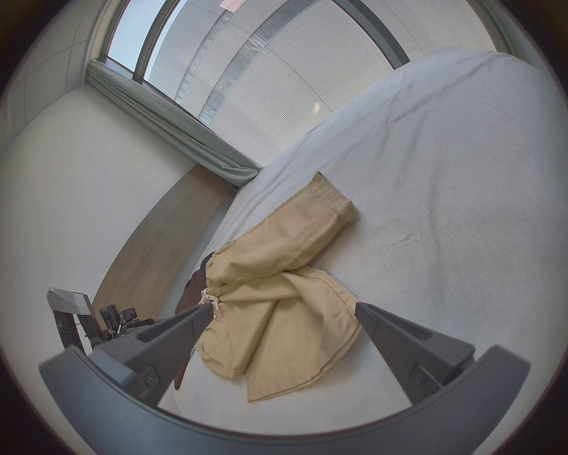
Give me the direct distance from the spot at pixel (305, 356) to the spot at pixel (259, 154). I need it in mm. Approx. 1338 mm.
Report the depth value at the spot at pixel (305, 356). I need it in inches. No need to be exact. Approx. 6 in.
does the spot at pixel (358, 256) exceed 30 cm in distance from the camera No.
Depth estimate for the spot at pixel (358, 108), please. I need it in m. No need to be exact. Approx. 0.49 m.
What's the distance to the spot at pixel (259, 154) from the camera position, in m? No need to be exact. Approx. 1.22 m.
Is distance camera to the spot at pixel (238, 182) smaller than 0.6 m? No.
